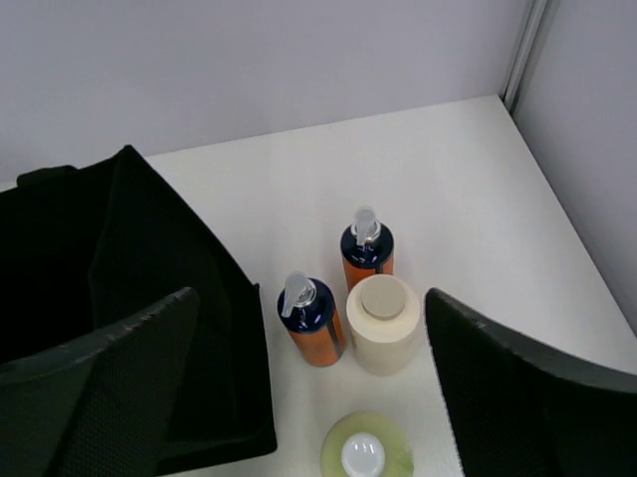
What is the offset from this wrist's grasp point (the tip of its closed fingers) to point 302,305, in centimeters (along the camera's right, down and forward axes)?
(-1.1, 3.6, 19.4)

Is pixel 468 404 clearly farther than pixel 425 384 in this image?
No

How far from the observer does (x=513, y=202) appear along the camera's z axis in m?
0.56

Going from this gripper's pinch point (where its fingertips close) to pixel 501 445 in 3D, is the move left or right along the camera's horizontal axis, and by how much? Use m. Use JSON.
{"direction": "right", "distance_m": 0.046}

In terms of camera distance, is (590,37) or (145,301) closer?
(145,301)

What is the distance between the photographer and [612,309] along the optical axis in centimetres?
45.9

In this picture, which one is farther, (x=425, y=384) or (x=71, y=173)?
(x=425, y=384)

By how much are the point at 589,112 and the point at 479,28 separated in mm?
205

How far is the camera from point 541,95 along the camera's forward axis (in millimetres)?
600

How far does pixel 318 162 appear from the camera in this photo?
0.65 m

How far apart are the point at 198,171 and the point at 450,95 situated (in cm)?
46.0

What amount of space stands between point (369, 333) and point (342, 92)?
44.7cm

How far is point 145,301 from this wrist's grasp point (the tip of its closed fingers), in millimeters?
176

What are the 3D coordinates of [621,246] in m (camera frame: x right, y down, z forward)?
(0.382, 0.006, 0.485)

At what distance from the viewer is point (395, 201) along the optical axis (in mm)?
589

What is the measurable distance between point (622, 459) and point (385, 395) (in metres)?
0.41

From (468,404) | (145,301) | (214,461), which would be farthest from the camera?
(214,461)

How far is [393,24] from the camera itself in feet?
1.84

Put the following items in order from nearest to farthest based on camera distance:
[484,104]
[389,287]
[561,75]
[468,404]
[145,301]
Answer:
[468,404] → [145,301] → [389,287] → [561,75] → [484,104]

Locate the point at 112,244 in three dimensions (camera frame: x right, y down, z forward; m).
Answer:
(-0.135, 0.002, 0.255)

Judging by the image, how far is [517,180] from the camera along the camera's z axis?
57.9 centimetres

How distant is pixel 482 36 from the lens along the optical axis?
0.59 metres

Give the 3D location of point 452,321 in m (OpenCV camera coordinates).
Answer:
(0.042, 0.025, 0.121)

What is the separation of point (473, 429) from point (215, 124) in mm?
667

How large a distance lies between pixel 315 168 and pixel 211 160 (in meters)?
0.19

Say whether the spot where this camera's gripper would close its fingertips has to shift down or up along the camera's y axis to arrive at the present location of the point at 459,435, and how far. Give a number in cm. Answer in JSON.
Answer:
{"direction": "down", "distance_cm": 3.8}

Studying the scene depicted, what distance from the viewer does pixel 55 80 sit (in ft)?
1.91
